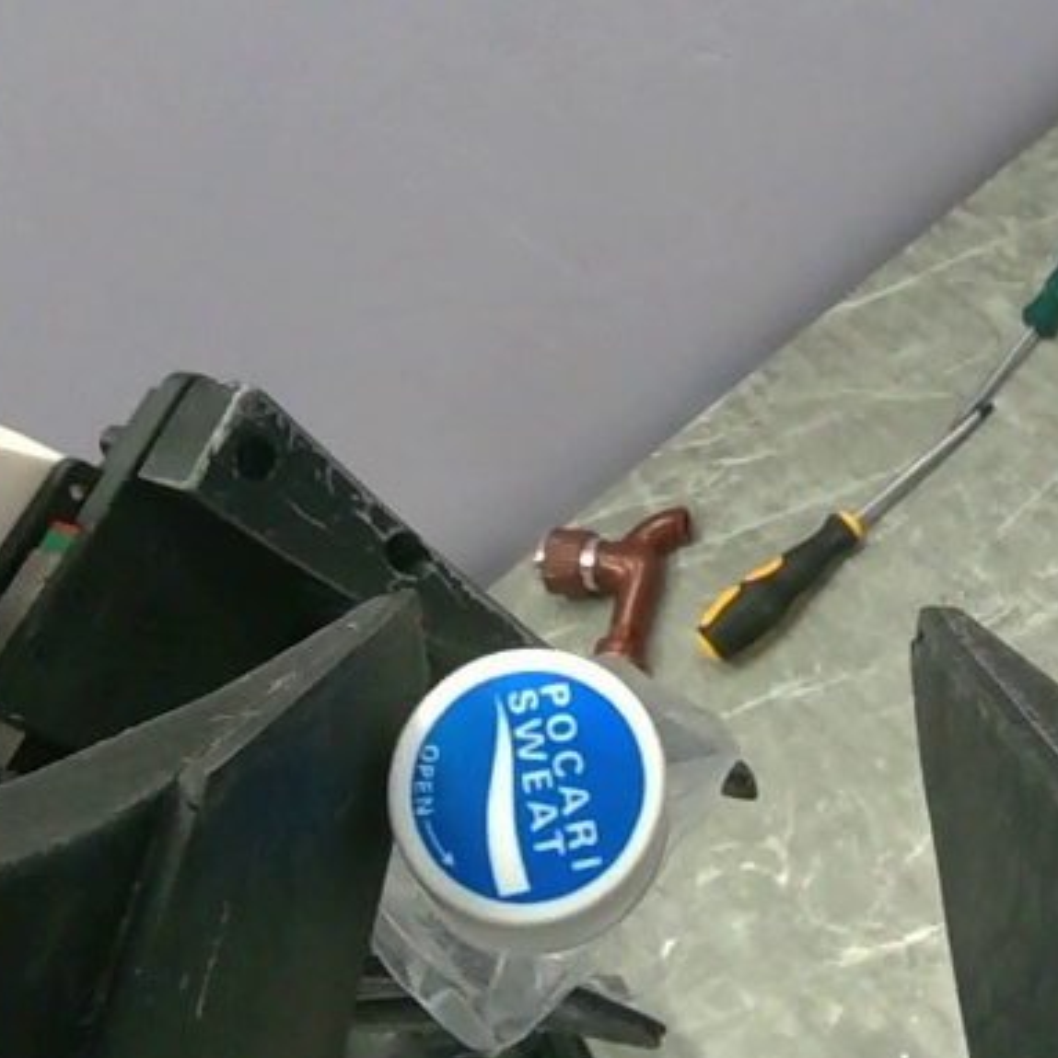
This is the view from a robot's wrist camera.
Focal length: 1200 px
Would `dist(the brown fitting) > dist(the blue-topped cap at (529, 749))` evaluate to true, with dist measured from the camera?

Yes.

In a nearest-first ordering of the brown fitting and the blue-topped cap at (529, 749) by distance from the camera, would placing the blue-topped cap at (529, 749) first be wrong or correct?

Correct.

